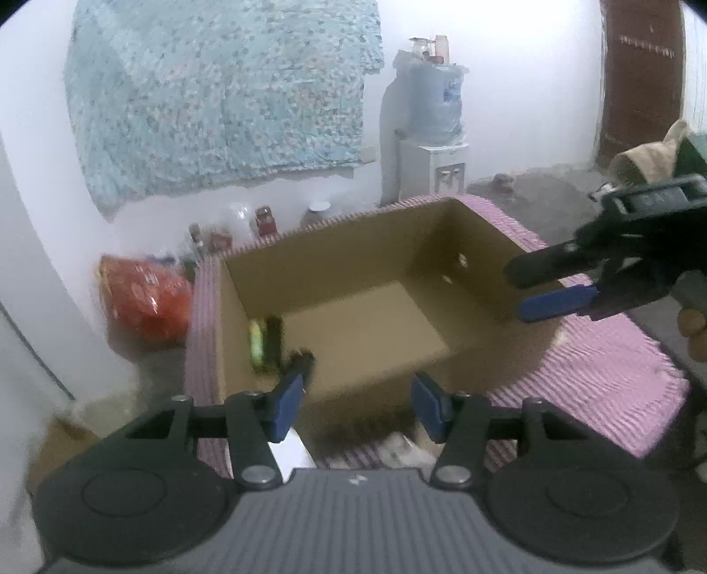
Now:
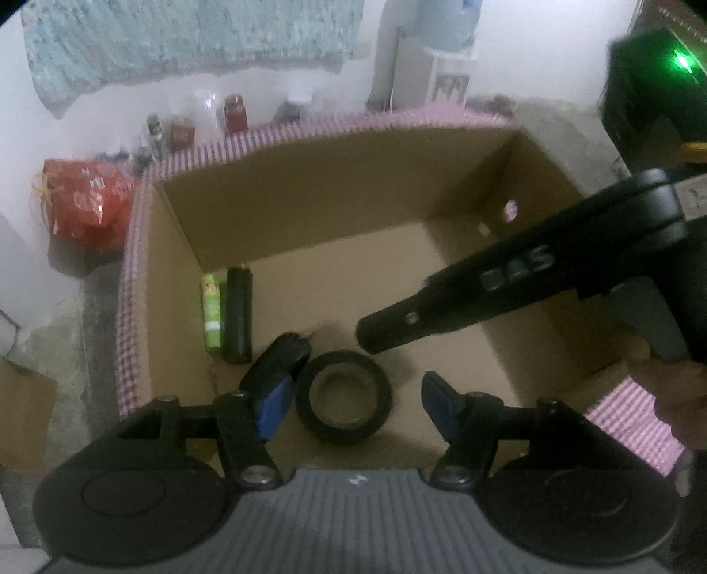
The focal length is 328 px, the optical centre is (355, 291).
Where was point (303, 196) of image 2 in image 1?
[312, 267]
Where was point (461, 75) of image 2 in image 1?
[457, 164]
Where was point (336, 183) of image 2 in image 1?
[332, 257]
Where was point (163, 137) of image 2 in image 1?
[204, 244]
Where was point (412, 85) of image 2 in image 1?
[415, 182]
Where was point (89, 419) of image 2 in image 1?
hidden
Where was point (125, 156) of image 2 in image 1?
[171, 259]
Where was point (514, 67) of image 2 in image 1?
[506, 144]
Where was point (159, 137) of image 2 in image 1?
[201, 244]
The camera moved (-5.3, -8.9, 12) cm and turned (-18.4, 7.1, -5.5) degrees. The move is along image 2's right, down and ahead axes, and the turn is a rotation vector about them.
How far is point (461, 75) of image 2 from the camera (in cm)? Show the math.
In image 1: (457, 164)
Lens distortion: too large to triangulate
Depth by eye ≈ 115.1 cm
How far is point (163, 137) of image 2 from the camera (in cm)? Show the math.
In image 1: (204, 244)
Lens distortion: too large to triangulate
Depth by eye ≈ 102.6 cm
